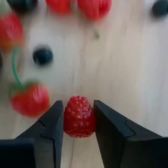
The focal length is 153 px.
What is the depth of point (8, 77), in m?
0.119
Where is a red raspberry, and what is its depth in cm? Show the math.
Position in the image: (79, 116)
Edge pixels: (79, 96), (79, 137)
Apparent size = 137 - 96 = 41 px
Real size ~ 2.7 cm
Distance from the camera = focal length * real size / apparent size = 153 * 2.7 / 41 = 10.1 cm
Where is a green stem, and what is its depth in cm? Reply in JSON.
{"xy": [15, 68], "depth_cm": 11.9}
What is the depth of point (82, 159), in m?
0.111
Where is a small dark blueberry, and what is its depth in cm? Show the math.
Position in the image: (42, 55)
Edge pixels: (43, 45), (43, 66)
Apparent size = 66 - 45 = 21 px
Real size ~ 1.6 cm
Distance from the camera = focal length * real size / apparent size = 153 * 1.6 / 21 = 11.7 cm
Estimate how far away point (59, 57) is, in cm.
12.0
